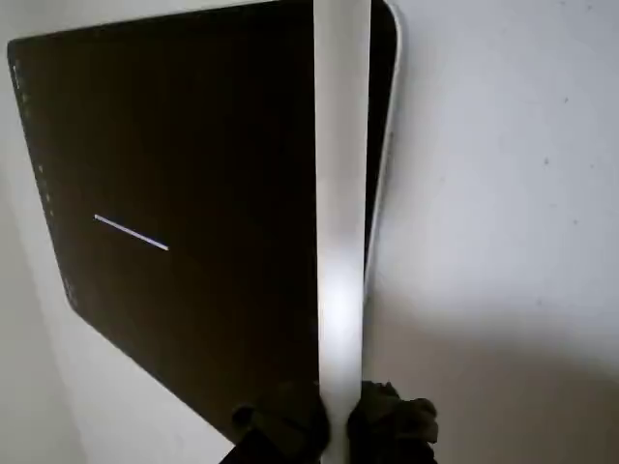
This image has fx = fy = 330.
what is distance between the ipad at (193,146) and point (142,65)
4.6 cm
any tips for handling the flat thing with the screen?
hold it by the edges, don't press hard
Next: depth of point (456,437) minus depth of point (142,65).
-2.1 cm
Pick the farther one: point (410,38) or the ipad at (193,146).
The ipad at (193,146)
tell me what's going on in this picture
a gripper is holding a white stylus-like stick over a tablet with a dark screen, which is lying on a pale surface.
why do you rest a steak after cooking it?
so it keeps its juices
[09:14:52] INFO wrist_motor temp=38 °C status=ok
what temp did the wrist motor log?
the wrist motor logged 38 °C.
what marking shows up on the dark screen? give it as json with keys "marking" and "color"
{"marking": "a short straight diagonal line", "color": "pale bluish white"}
